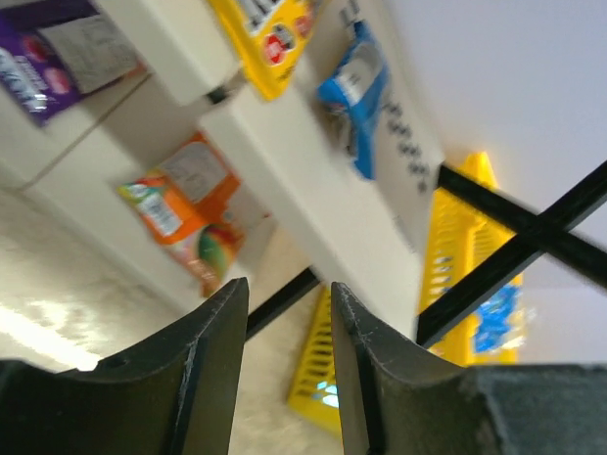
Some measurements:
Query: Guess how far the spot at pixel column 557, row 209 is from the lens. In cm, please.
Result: Approx. 32.7 centimeters
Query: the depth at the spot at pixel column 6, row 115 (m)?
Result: Approx. 0.274 meters
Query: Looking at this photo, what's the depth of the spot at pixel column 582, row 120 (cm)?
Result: Approx. 49.9 centimeters
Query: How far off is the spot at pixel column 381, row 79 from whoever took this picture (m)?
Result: Approx. 0.254 meters
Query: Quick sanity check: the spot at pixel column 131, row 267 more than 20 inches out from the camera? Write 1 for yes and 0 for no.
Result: 0
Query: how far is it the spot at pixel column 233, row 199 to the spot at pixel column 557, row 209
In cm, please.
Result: Approx. 30.2 centimeters
